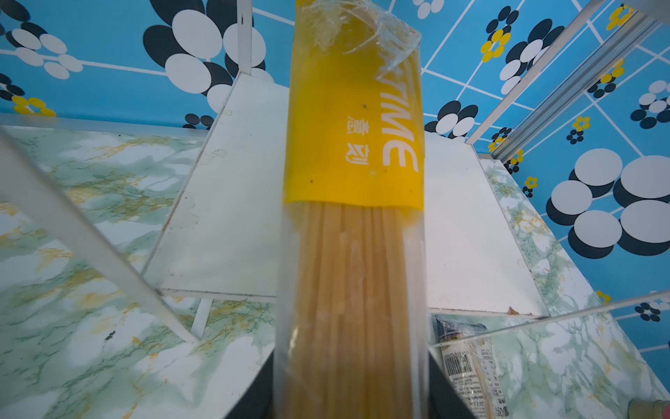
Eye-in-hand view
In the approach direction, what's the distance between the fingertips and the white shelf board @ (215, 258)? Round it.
approx. 4 cm
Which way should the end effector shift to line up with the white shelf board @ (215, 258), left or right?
left
